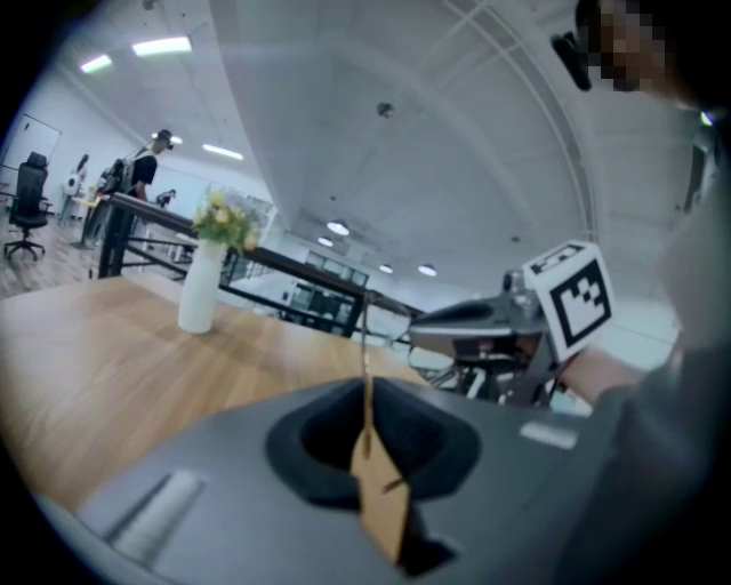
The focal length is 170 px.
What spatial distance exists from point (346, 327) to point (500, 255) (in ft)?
16.88

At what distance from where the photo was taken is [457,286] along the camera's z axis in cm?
596.5

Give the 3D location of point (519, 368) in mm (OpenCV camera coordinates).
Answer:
(147, 74, 126)

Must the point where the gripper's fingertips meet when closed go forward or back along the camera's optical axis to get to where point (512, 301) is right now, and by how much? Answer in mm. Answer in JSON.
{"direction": "forward", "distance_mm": 26}

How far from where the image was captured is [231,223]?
0.32 m

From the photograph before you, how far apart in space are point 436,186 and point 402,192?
2.577 feet

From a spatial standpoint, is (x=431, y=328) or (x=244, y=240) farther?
(x=244, y=240)

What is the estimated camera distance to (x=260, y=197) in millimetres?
4015

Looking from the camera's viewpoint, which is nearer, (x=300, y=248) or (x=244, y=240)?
(x=244, y=240)

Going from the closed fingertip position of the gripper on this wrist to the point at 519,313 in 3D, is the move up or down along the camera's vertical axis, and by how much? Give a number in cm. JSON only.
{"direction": "up", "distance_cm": 3.5}

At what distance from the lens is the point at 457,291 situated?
585.1cm

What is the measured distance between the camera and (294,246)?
6077 mm

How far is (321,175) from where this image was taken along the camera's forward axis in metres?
3.57

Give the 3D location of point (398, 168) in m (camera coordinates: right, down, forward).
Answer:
(0.599, -2.408, 2.894)

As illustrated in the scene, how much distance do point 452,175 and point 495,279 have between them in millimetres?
4137

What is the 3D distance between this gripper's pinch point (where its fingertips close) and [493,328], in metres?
0.10

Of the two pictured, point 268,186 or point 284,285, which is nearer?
point 268,186

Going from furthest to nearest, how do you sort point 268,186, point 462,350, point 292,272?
point 268,186 → point 292,272 → point 462,350

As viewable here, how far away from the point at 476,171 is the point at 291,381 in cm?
363.9

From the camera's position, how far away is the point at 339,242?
20.749 ft

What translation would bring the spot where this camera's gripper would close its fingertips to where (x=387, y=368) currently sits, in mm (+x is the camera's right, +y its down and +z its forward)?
(71, 241, 519)

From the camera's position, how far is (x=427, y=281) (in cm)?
650.2

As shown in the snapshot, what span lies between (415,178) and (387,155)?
71.1 centimetres

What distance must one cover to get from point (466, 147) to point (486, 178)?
2.279 ft

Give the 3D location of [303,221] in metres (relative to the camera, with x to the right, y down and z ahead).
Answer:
(-2.275, -2.544, 5.667)

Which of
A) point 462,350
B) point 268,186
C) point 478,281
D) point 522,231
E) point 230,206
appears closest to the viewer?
point 462,350

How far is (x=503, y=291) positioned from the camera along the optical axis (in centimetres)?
16.4
